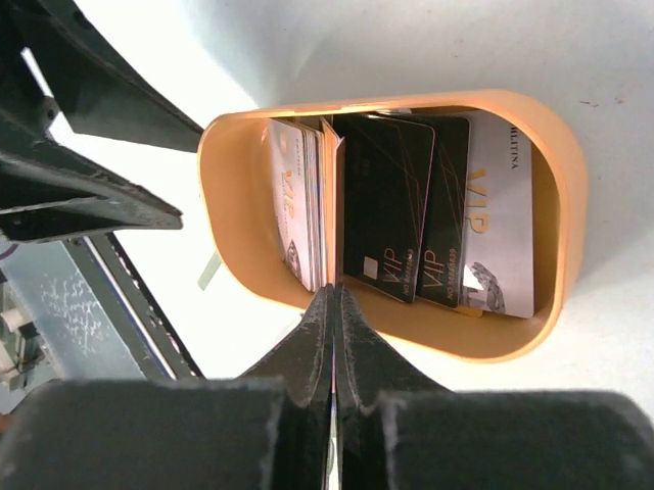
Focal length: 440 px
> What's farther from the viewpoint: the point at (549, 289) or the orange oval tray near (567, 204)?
the point at (549, 289)
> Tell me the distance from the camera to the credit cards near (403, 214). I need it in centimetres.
roughly 20.0cm
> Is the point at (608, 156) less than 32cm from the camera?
yep
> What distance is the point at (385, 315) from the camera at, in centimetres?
roughly 21.1cm
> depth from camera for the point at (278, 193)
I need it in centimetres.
roughly 24.9cm
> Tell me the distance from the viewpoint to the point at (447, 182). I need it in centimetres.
roughly 18.2cm
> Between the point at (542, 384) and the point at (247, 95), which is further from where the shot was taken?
the point at (247, 95)
